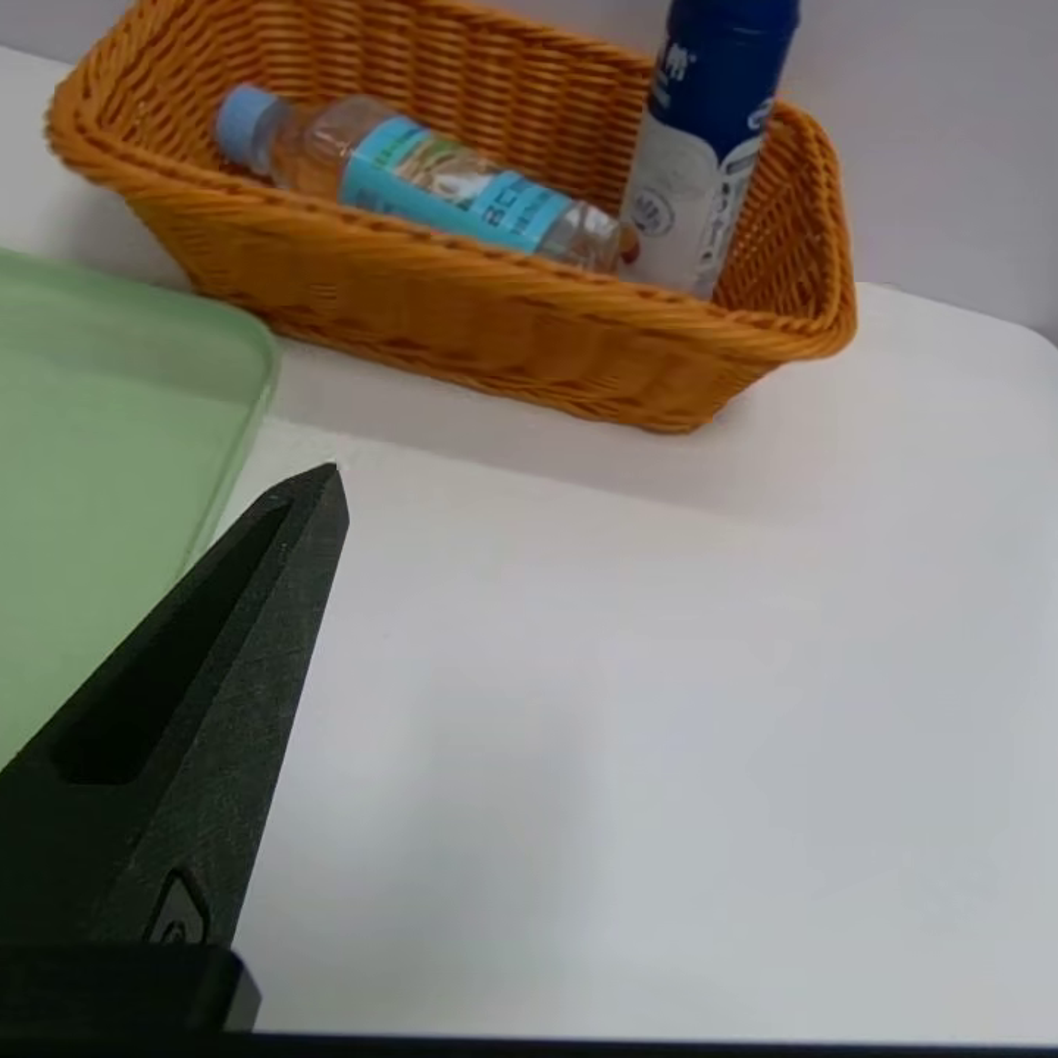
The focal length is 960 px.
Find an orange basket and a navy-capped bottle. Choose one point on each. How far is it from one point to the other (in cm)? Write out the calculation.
Orange basket: pixel (614, 350), depth ~ 36.5 cm
Navy-capped bottle: pixel (713, 163), depth ~ 36.5 cm
Difference across the image ~ 8.1 cm
Depth difference = 36.5 - 36.5 = 0.0 cm
Total distance = sqrt(difference across the image**2 + depth difference**2) = sqrt(8.1**2 + 0.0**2) = 8.1 cm
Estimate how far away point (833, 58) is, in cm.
45.5
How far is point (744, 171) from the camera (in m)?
0.37
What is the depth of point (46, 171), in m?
0.42
